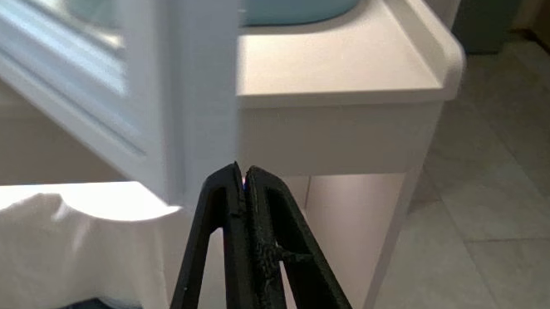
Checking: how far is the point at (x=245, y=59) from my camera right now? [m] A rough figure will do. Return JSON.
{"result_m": 0.53}
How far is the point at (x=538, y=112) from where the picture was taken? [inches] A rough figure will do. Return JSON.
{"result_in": 80}
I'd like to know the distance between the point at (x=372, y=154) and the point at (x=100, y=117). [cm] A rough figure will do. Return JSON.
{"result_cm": 29}
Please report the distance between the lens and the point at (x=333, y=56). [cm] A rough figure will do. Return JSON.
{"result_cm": 54}
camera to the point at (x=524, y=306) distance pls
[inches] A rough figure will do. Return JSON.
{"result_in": 56}
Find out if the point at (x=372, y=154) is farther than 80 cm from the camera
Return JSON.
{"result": false}
